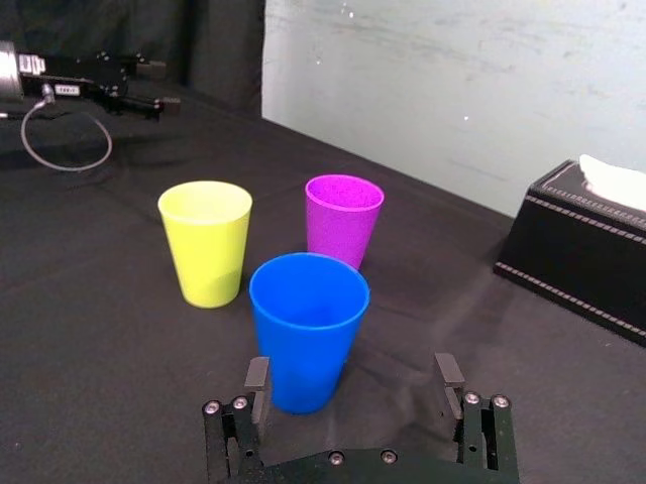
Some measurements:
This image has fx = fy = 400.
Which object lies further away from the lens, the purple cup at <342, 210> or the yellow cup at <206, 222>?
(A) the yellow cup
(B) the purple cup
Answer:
B
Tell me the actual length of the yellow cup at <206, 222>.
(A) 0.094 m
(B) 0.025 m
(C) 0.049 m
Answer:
A
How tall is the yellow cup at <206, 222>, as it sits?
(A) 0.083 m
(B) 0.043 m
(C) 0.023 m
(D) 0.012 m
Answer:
A
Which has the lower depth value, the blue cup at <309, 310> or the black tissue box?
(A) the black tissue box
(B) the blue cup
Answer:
B
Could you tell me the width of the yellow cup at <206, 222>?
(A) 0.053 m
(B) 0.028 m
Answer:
A
